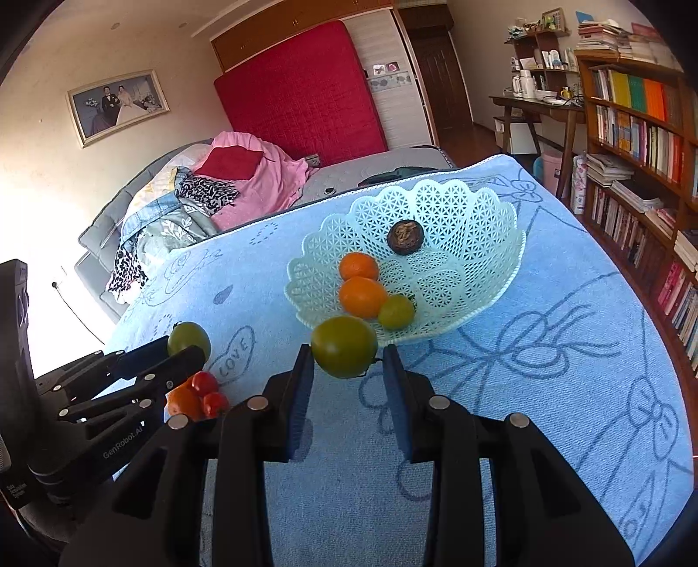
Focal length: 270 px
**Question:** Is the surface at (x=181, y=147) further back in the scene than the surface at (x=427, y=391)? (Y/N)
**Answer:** Y

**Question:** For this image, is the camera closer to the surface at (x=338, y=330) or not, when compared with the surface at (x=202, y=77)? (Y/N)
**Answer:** Y

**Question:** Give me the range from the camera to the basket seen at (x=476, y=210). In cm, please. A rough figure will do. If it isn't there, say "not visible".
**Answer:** 24cm

